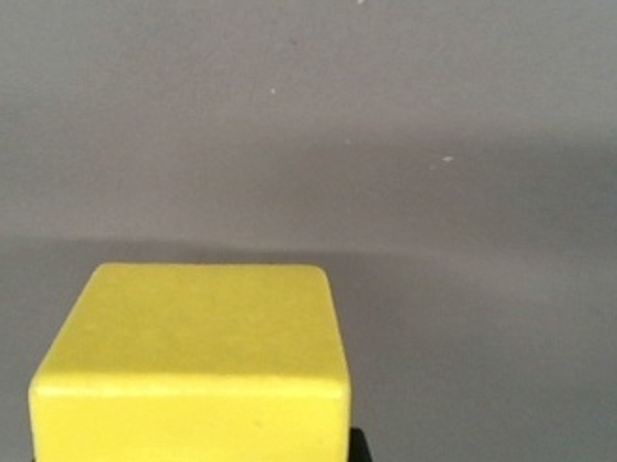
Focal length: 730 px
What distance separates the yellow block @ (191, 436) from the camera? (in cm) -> 11.0 cm
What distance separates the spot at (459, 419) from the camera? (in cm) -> 21.9 cm
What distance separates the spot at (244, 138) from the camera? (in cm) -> 19.2 cm
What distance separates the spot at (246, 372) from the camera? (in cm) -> 11.2 cm
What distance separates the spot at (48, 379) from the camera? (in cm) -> 10.8 cm
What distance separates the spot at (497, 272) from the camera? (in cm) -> 20.5 cm
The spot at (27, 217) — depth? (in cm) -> 19.7 cm
